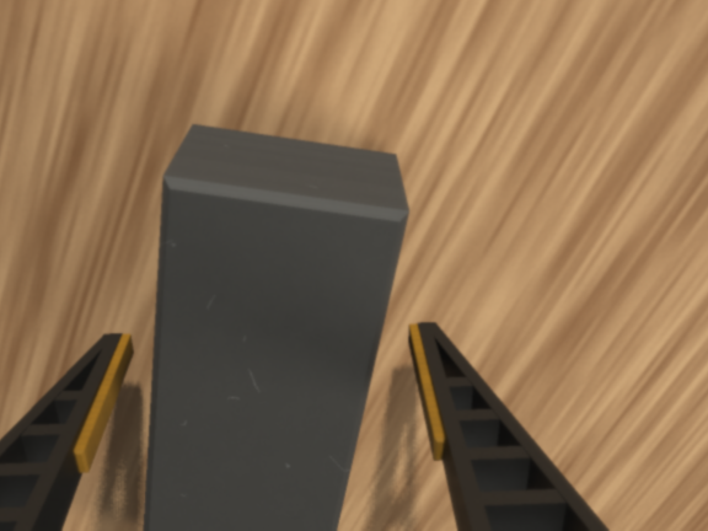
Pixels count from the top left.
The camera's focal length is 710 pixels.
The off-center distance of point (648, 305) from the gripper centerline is seven centimetres right.
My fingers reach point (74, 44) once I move three centimetres left, five centimetres up and one centimetre forward.
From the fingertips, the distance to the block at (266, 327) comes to two centimetres.
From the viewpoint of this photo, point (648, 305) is thirteen centimetres away.
